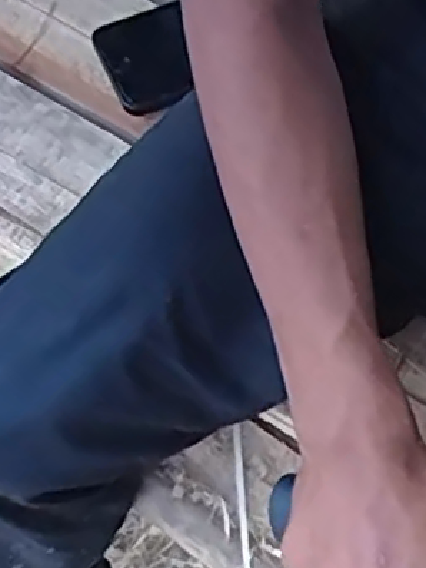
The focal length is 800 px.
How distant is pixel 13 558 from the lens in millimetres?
596

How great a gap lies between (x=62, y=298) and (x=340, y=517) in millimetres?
178

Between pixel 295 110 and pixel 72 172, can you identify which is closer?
pixel 295 110

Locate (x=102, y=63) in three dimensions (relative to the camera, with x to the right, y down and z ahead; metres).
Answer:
(-0.081, -0.161, 0.577)

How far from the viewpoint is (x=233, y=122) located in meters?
0.38

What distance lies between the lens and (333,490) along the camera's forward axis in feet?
1.26

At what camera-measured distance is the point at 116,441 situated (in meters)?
0.45

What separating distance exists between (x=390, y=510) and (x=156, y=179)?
0.685 feet

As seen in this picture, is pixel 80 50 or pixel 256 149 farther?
pixel 80 50

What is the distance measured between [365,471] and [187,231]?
15.0 centimetres

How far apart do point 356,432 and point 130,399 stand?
125 mm

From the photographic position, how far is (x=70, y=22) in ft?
1.95

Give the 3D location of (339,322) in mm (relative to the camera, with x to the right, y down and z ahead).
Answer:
(59, 18, 373)

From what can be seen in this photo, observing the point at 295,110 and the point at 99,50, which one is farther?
the point at 99,50

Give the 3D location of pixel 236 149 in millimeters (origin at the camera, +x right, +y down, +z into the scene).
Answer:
(11, -65, 379)

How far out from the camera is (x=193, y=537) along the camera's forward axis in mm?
573

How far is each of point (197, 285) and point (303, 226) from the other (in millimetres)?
76

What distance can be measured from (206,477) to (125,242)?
8.32 inches

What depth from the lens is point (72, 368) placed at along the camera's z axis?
41.3cm

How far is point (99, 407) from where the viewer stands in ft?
1.41

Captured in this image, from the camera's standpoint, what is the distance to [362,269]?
381 mm
